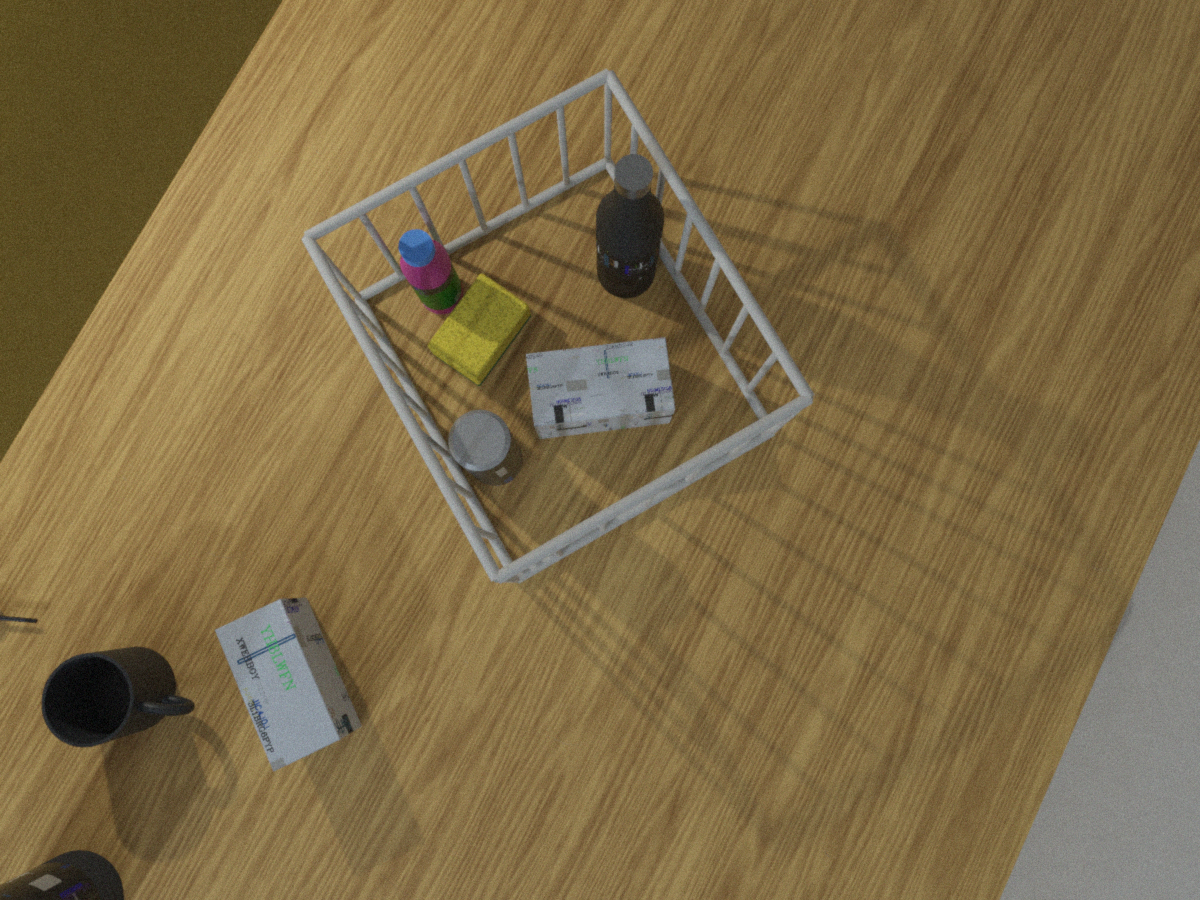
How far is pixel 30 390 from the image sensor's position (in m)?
1.468

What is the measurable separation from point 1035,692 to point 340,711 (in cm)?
65.4

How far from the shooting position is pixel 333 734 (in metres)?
0.822

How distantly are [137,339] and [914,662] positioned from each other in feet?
2.732

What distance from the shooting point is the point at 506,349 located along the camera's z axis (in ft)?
3.097

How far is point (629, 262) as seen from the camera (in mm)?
848

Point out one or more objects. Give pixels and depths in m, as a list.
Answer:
- can (485,447): 0.798 m
- box (288,680): 0.829 m

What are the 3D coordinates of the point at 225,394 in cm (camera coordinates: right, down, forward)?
(-37.5, -5.6, 94.2)

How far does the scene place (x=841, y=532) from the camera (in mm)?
921

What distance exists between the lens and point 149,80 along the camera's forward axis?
4.545ft

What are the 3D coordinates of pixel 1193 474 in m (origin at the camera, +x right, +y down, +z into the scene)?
(0.576, 0.024, 0.913)

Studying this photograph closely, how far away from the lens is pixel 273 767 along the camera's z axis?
818 mm

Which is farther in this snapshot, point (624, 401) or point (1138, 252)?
point (1138, 252)

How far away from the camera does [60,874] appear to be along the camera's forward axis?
0.820 meters

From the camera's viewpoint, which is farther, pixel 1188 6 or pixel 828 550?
pixel 1188 6

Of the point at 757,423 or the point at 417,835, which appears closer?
the point at 757,423

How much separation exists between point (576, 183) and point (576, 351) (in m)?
0.206

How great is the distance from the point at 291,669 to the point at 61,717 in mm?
212
